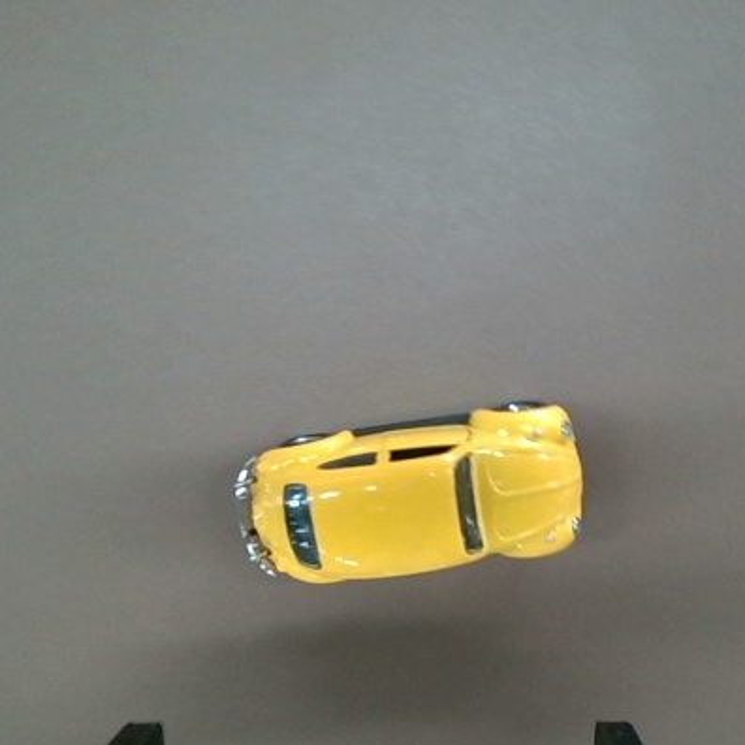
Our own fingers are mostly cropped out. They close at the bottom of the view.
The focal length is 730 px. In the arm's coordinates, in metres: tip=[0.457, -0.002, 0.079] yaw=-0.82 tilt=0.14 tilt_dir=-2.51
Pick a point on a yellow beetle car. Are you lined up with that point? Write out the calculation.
Yellow beetle car: pixel (394, 499)
Going straight down, the gripper lands at: (401, 583)
Offset right in the image ~ 0.001 m
Offset up in the image ~ 0.039 m
Image right, in the arm's axes = (cos(yaw), sin(yaw)) = (cos(-0.82), sin(-0.82)) = (0.682, -0.731)
Image up, in the arm's axes = (-sin(yaw), cos(yaw)) = (0.731, 0.682)
Move = offset right * image right + offset up * image up = 0.001 * (0.682, -0.731) + 0.039 * (0.731, 0.682) = (0.029, 0.026) m
New position = tip + move = (0.457, -0.002) + (0.029, 0.026) = (0.486, 0.024) m
Length of the move = sqrt(0.029**2 + 0.026**2) = 0.039 m
Lined up (within 0.02 m)? 0.039 >= 0.02, so no
